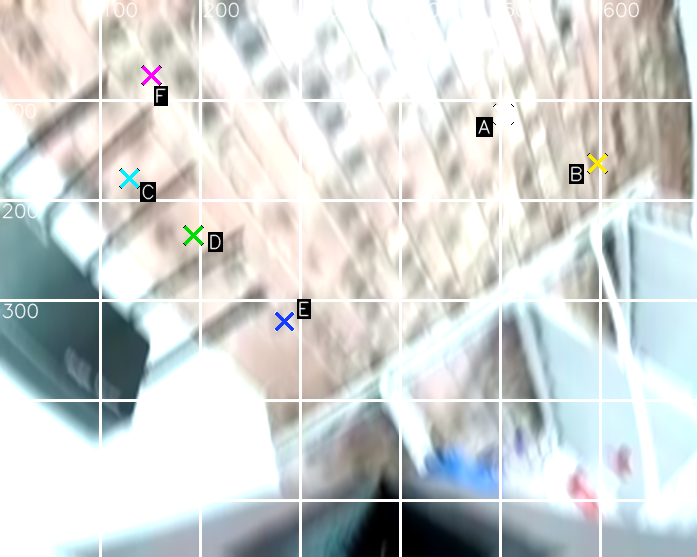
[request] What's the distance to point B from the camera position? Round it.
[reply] 91 cm
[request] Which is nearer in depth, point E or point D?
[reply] point D
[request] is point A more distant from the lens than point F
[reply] yes
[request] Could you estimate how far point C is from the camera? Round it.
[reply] 61 cm
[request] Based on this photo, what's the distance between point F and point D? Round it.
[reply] 29 cm
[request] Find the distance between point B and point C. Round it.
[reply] 115 cm
